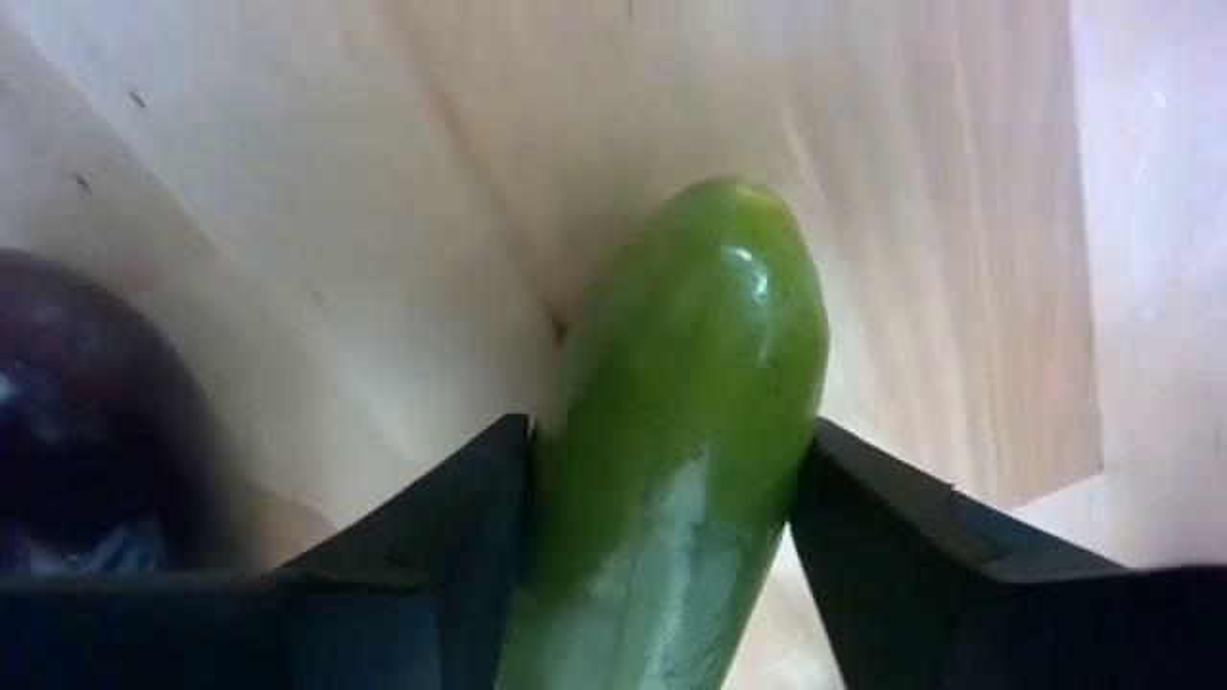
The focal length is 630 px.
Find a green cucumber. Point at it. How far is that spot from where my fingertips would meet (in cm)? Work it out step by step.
Where the fingertips would meet: at (668, 447), depth ≈ 10.9 cm
Green cucumber: at (675, 437), depth ≈ 8.0 cm
Ahead = object depth - fingertip depth = 8.0 - 10.9 = -2.9 cm
Right of the fingertips ≈ -0.2 cm
Down from the fingertips ≈ -0.6 cm
Total distance = sqrt(ahead^2 + right^2 + down^2) = sqrt((-2.9)^2 + (-0.2)^2 + (-0.6)^2) = 3.0 cm
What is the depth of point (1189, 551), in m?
0.155
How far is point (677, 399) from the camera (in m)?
0.079
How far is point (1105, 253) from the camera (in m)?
0.112
